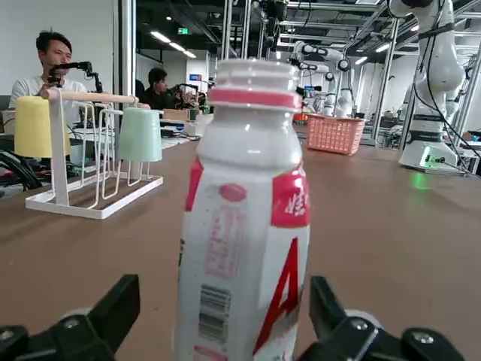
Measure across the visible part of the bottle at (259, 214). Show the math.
True size ≈ 5.4 cm
Edges: (185, 207), (310, 219)
Size in pixels = sqrt((310 - 185)^2 + (219 - 207)^2) = 126 px
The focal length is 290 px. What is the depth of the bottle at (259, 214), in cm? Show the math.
Distance = focal length * true size / size in pixels = 290 * 5.4 / 126 = 12.4 cm
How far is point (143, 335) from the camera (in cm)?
22.7
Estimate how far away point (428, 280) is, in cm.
34.5
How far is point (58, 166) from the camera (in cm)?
42.1
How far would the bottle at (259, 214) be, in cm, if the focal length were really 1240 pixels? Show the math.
Distance = focal length * true size / size in pixels = 1240 * 5.4 / 126 = 53.1 cm
